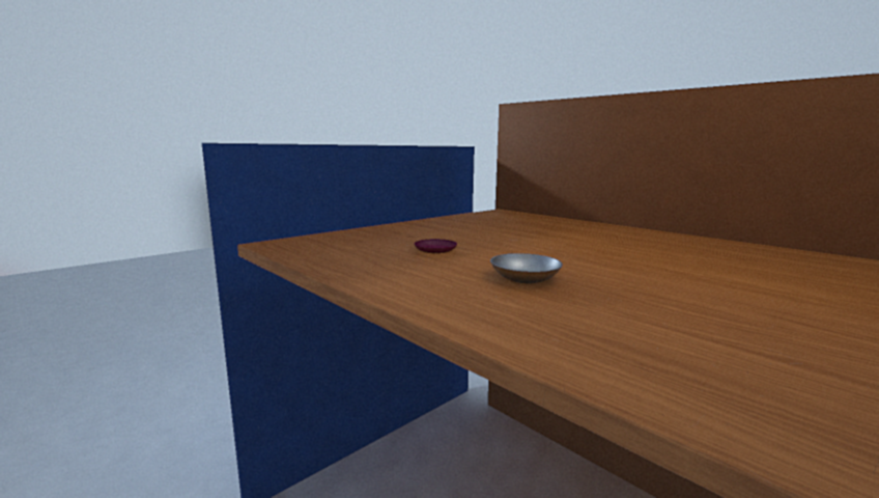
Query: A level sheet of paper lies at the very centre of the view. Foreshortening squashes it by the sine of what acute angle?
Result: Approximately 13°.
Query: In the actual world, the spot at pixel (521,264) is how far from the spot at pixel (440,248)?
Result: Approximately 21 cm.
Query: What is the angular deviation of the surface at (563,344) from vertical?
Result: Approximately 90°.
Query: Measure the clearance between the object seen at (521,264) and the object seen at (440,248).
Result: Approximately 17 cm.
